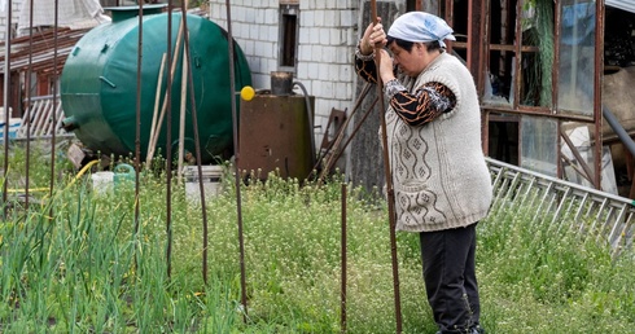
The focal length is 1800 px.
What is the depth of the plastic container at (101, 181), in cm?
1396.7
